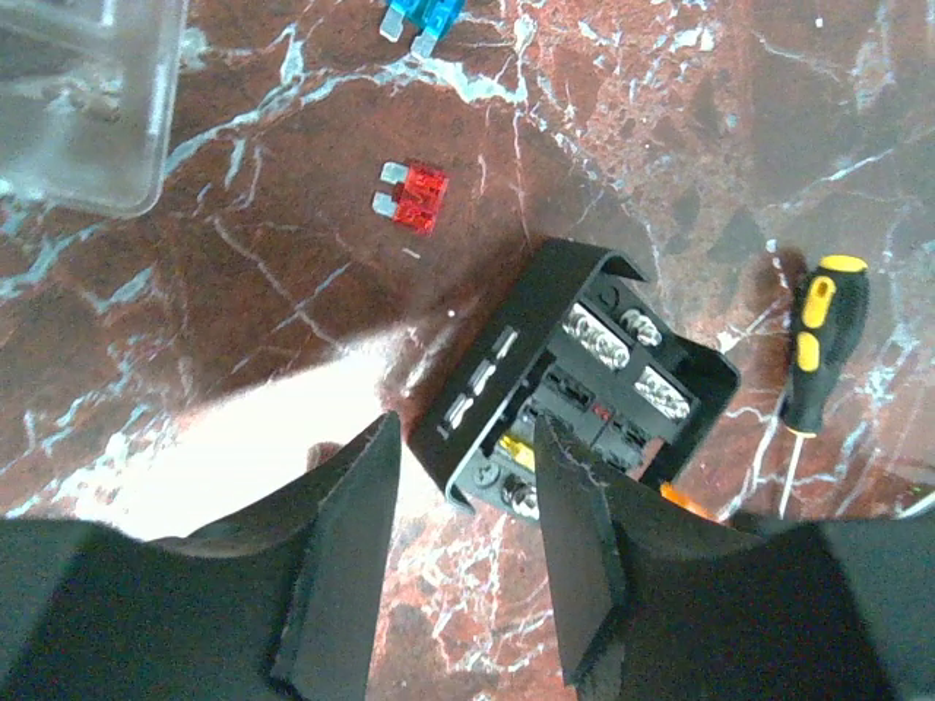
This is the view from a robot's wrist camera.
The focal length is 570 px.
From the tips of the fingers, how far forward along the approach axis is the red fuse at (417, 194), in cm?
Around 5.6 cm forward.
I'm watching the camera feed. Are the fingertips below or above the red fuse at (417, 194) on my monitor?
The fingertips appear below the red fuse at (417, 194) in the image.
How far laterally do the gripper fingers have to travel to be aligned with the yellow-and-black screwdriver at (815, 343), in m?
Probably 0.156 m right.
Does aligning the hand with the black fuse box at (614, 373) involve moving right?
yes
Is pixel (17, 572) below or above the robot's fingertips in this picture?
In the picture, pixel (17, 572) is below the robot's fingertips.
